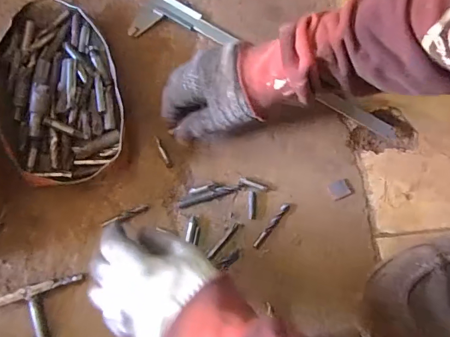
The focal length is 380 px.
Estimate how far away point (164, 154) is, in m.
0.508
